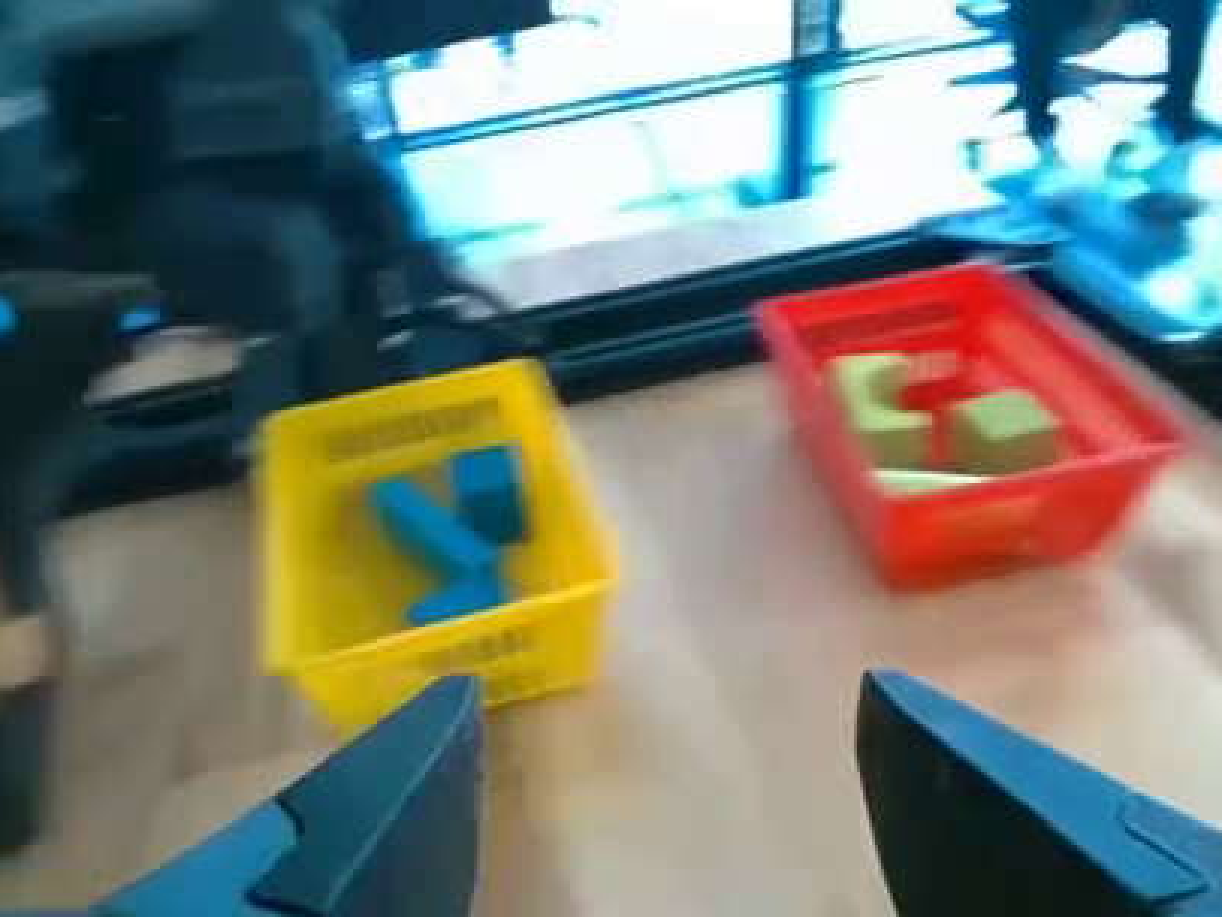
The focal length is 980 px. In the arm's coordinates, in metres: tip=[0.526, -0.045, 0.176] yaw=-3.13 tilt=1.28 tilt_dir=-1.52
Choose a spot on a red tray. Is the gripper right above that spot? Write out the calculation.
Red tray: at (979, 514)
Spot straight below the gripper: below the picture
Offset right in the picture ≈ 0.111 m
Offset up in the picture ≈ 0.209 m
Picture right, in the arm's axes = (cos(yaw), sin(yaw)) = (cos(-3.13), sin(-3.13)) = (-1.000, -0.012)
Picture up, in the arm's axes = (-sin(yaw), cos(yaw)) = (0.012, -1.000)
Move = offset right · picture right + offset up · picture up = 0.111 · (-1.000, -0.012) + 0.209 · (0.012, -1.000) = (-0.108, -0.210) m
New position = tip + move = (0.526, -0.045) + (-0.108, -0.210) = (0.418, -0.255) m
Length of the move = √((-0.108)² + (-0.210)²) = 0.236 m
Lined up (within 0.02 m)? 0.236 ≥ 0.02, so no
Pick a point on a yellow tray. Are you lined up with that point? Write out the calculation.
Yellow tray: at (420, 650)
Spot straight below the gripper: below the picture
Offset right in the picture ≈ -0.080 m
Offset up in the picture ≈ 0.151 m
Picture right, in the arm's axes = (cos(yaw), sin(yaw)) = (cos(-3.13), sin(-3.13)) = (-1.000, -0.012)
Picture up, in the arm's axes = (-sin(yaw), cos(yaw)) = (0.012, -1.000)
Move = offset right · picture right + offset up · picture up = -0.080 · (-1.000, -0.012) + 0.151 · (0.012, -1.000) = (0.082, -0.150) m
New position = tip + move = (0.526, -0.045) + (0.082, -0.150) = (0.608, -0.195) m
Length of the move = √(0.082² + (-0.150)²) = 0.171 m
Lined up (within 0.02 m)? 0.171 ≥ 0.02, so no
